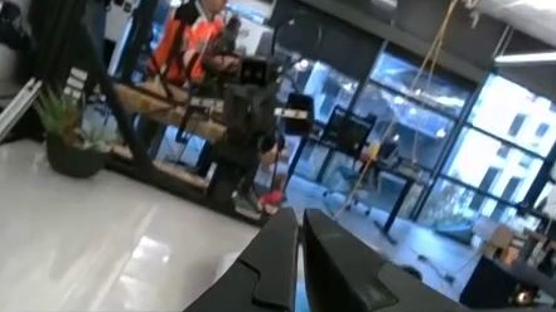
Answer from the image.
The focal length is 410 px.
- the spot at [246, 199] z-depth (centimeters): 77
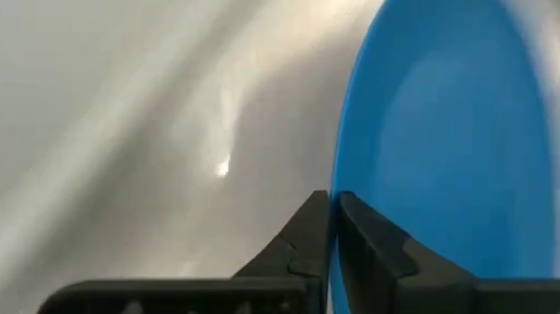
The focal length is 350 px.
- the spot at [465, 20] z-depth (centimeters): 15
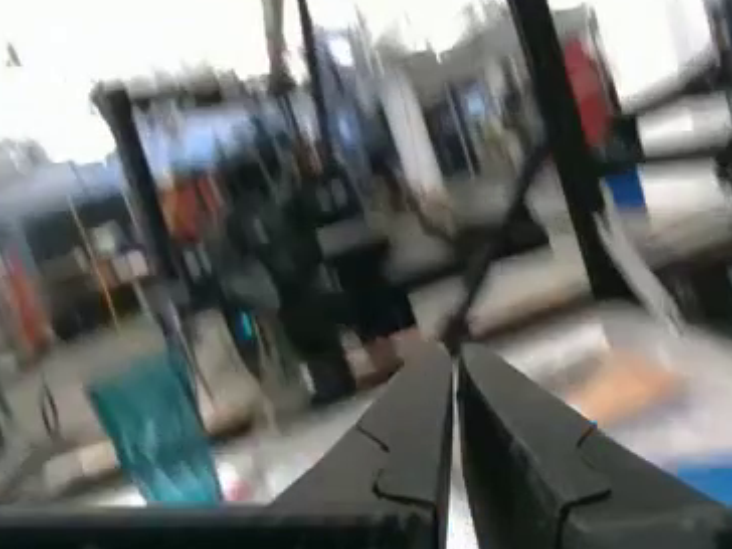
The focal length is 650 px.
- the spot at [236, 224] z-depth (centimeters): 62
